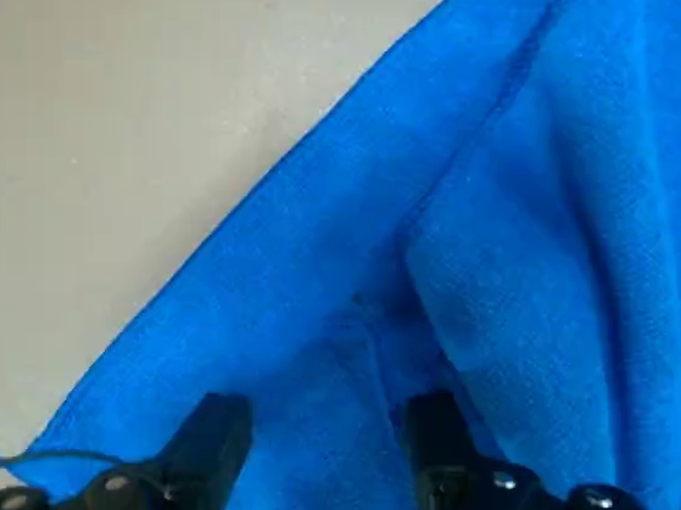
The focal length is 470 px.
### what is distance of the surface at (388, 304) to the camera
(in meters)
0.163

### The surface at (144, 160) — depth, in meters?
0.163

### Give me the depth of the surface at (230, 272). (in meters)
0.164

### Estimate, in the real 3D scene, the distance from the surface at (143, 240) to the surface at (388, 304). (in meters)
0.088

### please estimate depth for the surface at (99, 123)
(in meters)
0.162

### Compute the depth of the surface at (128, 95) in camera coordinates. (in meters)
0.160

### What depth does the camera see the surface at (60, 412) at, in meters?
0.172

